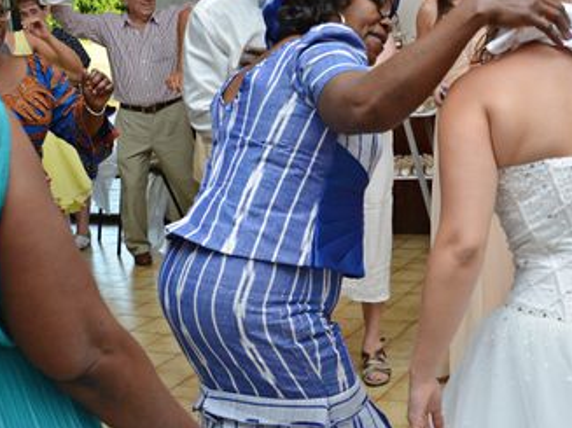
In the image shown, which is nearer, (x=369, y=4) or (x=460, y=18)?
(x=460, y=18)

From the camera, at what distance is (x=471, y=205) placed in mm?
1832

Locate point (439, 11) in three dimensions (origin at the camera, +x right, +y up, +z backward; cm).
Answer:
(76, 100, -486)

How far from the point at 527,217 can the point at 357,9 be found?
1.86 ft

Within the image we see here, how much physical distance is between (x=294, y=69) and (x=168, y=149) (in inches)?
201

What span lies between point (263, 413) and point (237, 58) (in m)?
1.94

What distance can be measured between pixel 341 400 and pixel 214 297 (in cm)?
36

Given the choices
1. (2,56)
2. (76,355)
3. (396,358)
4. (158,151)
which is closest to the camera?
(76,355)

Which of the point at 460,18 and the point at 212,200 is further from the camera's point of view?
the point at 212,200

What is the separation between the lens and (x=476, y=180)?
1.84 m

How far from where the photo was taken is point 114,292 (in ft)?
20.6

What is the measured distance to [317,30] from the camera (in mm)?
1965

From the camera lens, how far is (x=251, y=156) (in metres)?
2.08

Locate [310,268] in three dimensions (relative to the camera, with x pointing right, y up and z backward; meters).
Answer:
(0.05, -0.11, -2.06)

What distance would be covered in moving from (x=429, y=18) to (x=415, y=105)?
3.35 meters

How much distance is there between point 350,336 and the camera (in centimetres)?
488

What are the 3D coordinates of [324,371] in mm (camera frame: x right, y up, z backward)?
(81, -329, -2104)

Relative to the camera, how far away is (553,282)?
193 cm

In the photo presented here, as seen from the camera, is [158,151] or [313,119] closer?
[313,119]

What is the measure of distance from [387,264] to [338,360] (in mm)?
2213

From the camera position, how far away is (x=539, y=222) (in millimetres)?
1910

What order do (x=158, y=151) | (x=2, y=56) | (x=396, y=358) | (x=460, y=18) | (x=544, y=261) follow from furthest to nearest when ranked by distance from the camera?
(x=158, y=151) > (x=396, y=358) > (x=2, y=56) > (x=544, y=261) > (x=460, y=18)

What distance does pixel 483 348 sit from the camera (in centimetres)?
199
